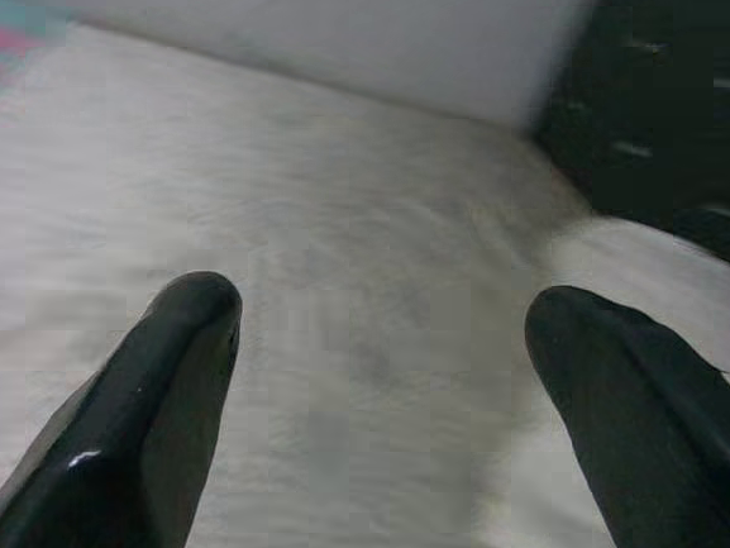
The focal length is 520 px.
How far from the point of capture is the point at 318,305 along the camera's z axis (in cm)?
66.9

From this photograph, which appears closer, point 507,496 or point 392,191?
point 507,496

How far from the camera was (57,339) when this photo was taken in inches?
20.09

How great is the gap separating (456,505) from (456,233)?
53.0cm

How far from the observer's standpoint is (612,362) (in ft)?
0.26

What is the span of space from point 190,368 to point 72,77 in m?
1.09

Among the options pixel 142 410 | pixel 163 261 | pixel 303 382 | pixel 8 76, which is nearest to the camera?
pixel 142 410

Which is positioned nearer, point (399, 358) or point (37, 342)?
point (37, 342)

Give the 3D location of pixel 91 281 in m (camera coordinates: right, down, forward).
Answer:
(-0.312, 0.009, 0.584)

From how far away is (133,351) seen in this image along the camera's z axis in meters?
0.07

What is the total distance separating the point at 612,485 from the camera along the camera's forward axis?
0.256ft

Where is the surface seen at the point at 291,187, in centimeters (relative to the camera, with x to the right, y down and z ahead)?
(-12.5, -14.8, 88.5)

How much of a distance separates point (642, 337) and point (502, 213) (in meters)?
1.03

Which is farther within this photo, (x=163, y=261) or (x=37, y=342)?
(x=163, y=261)

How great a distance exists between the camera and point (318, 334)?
62.8 centimetres

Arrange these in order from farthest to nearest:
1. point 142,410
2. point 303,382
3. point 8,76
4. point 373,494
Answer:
point 8,76
point 303,382
point 373,494
point 142,410

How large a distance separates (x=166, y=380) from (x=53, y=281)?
0.59 metres

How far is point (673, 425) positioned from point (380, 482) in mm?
472

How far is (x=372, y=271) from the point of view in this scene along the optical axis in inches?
30.22

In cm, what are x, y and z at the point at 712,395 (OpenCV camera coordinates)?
(4.4, 1.5, 6.6)

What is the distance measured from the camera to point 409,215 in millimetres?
934

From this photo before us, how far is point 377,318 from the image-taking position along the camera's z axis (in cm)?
68.7

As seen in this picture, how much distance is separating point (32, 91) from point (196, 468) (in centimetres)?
102.0
